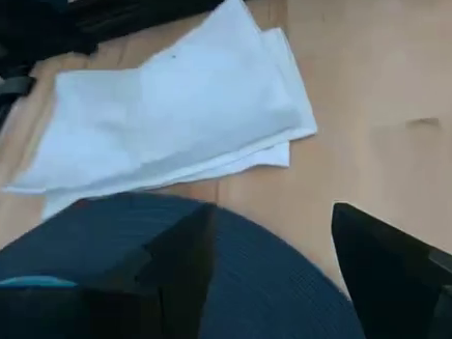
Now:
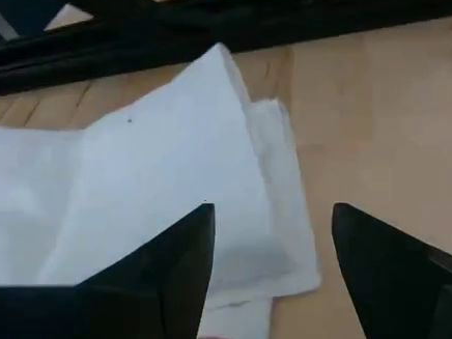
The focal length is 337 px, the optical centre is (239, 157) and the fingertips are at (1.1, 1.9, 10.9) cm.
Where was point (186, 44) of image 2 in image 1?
out of view
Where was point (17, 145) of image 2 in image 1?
[95, 82]
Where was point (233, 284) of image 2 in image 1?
[264, 137]
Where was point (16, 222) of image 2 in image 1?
[107, 130]
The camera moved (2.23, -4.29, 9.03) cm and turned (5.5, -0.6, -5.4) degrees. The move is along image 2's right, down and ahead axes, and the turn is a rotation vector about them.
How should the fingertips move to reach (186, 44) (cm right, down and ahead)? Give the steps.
Same point in image 1: out of view, so can't triangulate
Depth by eye: about 25.7 cm
Right of the camera = (x - centre x) * depth / focal length = (186 - 239) * 25.7 / 337 = -4.0 cm
Down from the camera = (y - centre y) * depth / focal length = (44 - 157) * 25.7 / 337 = -8.6 cm
Offset = (right, down, depth) - fingertips = (-4.0, -8.6, 25.7) - (1.1, 1.9, 10.9) = (-5.1, -10.5, 14.8) cm
Between the fingers? no
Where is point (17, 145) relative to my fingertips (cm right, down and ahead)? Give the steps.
Same point in image 1: (95, 82)
Lens distortion: small
With the camera's turn undone = (95, 82) rotated by (-5.5, 0.6, 5.4) degrees = (108, 103)
Disparity in x = 108 - 17 = 91 px
Pixels from centre = 108 - 239 = -131 px
Depth = (focal length * move right - pixels from centre * move ahead) / disparity = (337 * 2.23 - (-131) * 9.03) / 91 = (751.51 - (-1182.93)) / 91 = 1934.44 / 91 = 21.3 cm
Right of the camera: about -14.3 cm
Down from the camera: about -0.7 cm
Offset = (right, down, depth) - fingertips = (-14.3, -0.7, 21.3) - (1.1, 1.9, 10.9) = (-15.4, -2.6, 10.4) cm
Between the fingers? no
